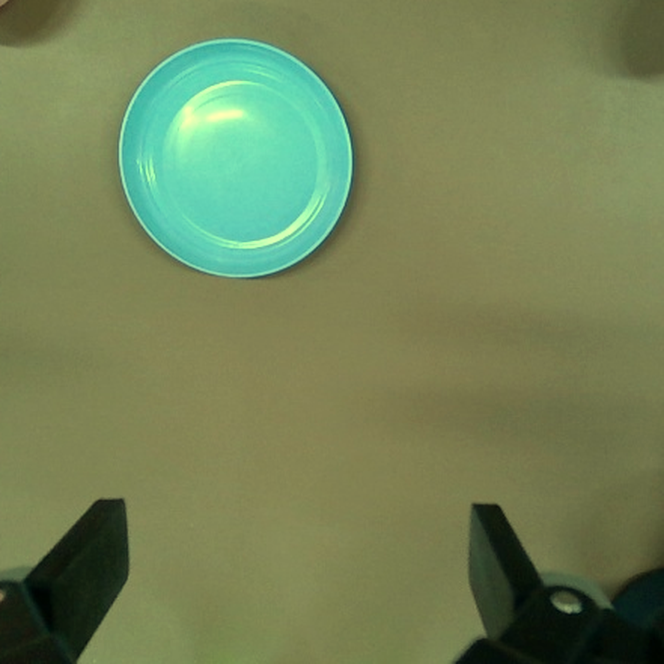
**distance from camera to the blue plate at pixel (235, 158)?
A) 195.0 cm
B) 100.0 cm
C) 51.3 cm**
C

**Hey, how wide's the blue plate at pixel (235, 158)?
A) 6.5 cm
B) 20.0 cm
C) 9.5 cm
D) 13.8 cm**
B

